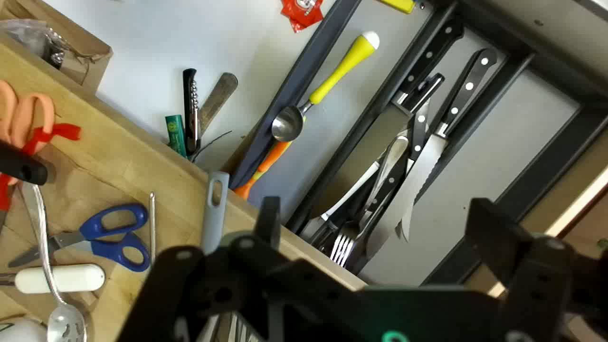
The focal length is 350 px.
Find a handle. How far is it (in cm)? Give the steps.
Location: (366, 44)
Endpoints: (310, 96), (376, 34)
Span in the image = sqrt((376 - 310)**2 + (96 - 34)**2) = 91 px
Real span ~ 11.2 cm
Distance from the camera = focal length * real span / span in the image = 350 * 11.2 / 91 = 43.1 cm
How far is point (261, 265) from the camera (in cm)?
10.2
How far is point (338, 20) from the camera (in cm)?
44.1
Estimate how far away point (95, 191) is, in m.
0.389
